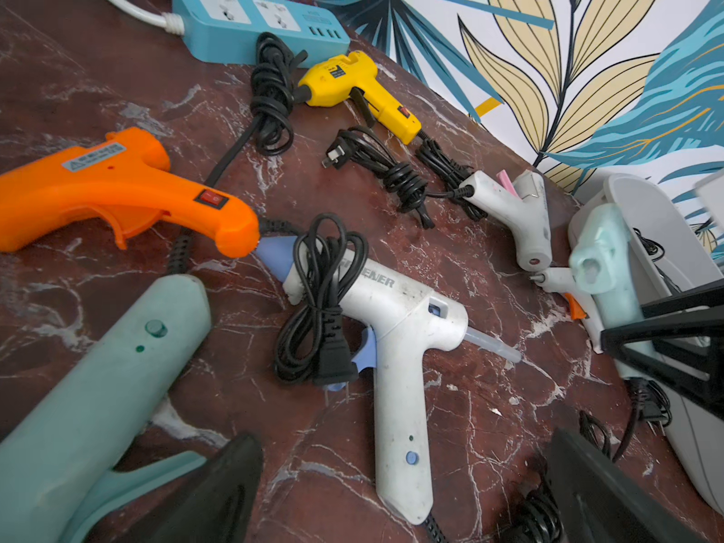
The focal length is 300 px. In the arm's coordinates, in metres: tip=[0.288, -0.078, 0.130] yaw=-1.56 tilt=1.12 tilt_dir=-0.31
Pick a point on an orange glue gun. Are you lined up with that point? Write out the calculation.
Orange glue gun: pixel (111, 182)
Spot straight below the gripper: (294, 456)
Gap right in the image: about -0.127 m
Gap up in the image: about 0.115 m
Image right, in the arm's axes = (cos(yaw), sin(yaw)) = (cos(-1.56), sin(-1.56)) = (0.011, -1.000)
Image up, in the arm's axes = (-sin(yaw), cos(yaw)) = (1.000, 0.011)
Move = gap right * image right + gap up * image up = -0.127 * (0.011, -1.000) + 0.115 * (1.000, 0.011) = (0.114, 0.128) m
Target = tip + move = (0.288, -0.078) + (0.114, 0.128) = (0.402, 0.050) m
Distance to move = sqrt(0.114^2 + 0.128^2) = 0.171 m
Lined up (within 0.02 m)? 0.171 >= 0.02, so no
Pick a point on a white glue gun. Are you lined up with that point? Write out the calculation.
White glue gun: pixel (416, 321)
Spot straight below the gripper: (294, 456)
Gap right in the image: about 0.062 m
Gap up in the image: about 0.080 m
Image right, in the arm's axes = (cos(yaw), sin(yaw)) = (cos(-1.56), sin(-1.56)) = (0.011, -1.000)
Image up, in the arm's axes = (-sin(yaw), cos(yaw)) = (1.000, 0.011)
Move = gap right * image right + gap up * image up = 0.062 * (0.011, -1.000) + 0.080 * (1.000, 0.011) = (0.081, -0.061) m
Target = tip + move = (0.288, -0.078) + (0.081, -0.061) = (0.369, -0.139) m
Distance to move = sqrt(0.081^2 + (-0.061)^2) = 0.101 m
Lined up (within 0.02 m)? 0.101 >= 0.02, so no
